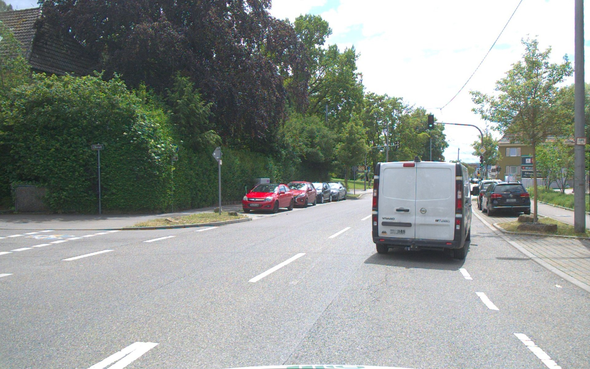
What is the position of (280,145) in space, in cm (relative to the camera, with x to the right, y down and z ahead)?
(-151, -268, 3927)

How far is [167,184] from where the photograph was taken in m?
22.6

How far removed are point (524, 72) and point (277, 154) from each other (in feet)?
78.8

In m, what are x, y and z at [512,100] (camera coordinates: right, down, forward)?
(7.34, -2.66, 17.15)

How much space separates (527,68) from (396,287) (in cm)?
1260

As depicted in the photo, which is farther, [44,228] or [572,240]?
[44,228]

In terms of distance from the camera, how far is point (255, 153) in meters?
35.7

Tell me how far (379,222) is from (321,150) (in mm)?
35055

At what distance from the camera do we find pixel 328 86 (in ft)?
177

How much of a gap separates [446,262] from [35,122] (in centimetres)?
1744

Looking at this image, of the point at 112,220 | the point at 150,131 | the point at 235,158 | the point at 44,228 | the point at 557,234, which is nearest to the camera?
the point at 557,234

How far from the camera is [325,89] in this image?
5378 cm

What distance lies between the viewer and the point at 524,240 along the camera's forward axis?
13.3 meters

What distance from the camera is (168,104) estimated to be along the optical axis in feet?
99.3

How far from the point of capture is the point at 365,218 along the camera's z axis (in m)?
19.6

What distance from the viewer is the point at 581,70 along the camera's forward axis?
1388 cm

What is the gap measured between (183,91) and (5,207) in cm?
961

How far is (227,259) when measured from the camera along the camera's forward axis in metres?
9.77

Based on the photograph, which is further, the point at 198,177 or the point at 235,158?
the point at 235,158

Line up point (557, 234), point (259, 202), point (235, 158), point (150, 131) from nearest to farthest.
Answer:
point (557, 234), point (150, 131), point (259, 202), point (235, 158)

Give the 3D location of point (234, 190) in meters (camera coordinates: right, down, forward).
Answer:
(-3.95, 0.51, 30.28)

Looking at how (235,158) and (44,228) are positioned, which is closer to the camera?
(44,228)

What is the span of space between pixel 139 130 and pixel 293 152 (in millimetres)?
18826
